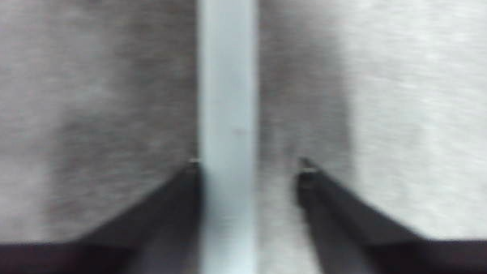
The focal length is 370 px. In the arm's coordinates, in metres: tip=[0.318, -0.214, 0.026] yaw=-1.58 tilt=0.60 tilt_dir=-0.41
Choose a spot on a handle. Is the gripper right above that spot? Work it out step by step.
Handle: pixel (226, 64)
Going straight down, the gripper lands at: (253, 185)
Gap right in the image ≈ -0.010 m
Gap up in the image ≈ 0.040 m
Image right, in the arm's axes = (cos(yaw), sin(yaw)) = (cos(-1.58), sin(-1.58)) = (-0.009, -1.000)
Image up, in the arm's axes = (-sin(yaw), cos(yaw)) = (1.000, -0.009)
Move = gap right · image right + gap up · image up = -0.010 · (-0.009, -1.000) + 0.040 · (1.000, -0.009) = (0.040, 0.010) m
Target = tip + move = (0.318, -0.214) + (0.040, 0.010) = (0.358, -0.204) m
Distance to move = √(0.040² + 0.010²) = 0.041 m
Lined up (within 0.02 m)? 0.041 ≥ 0.02, so no
